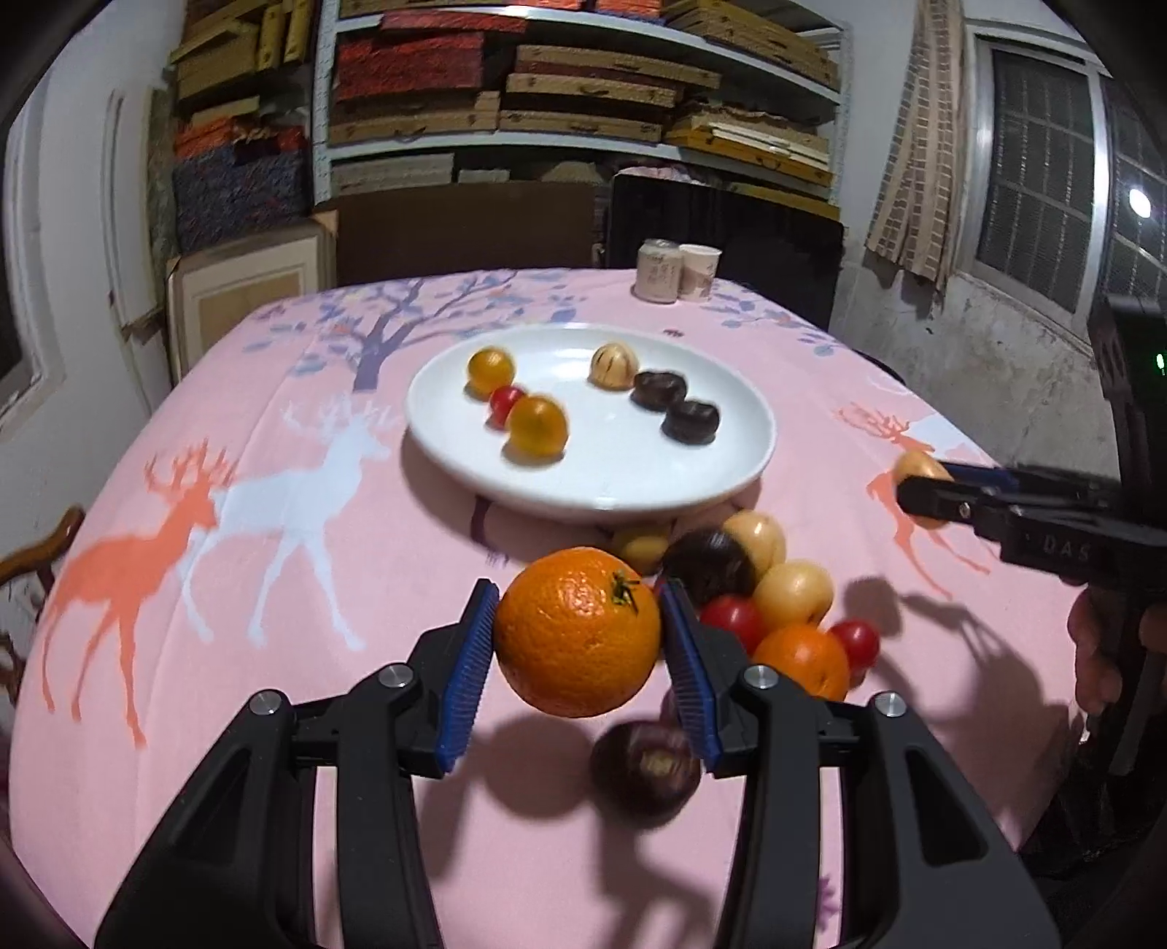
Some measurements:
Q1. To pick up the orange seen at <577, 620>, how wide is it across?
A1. About 42 millimeters.

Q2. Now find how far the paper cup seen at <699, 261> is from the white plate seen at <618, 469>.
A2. About 478 millimeters.

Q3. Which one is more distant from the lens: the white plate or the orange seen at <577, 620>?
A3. The white plate.

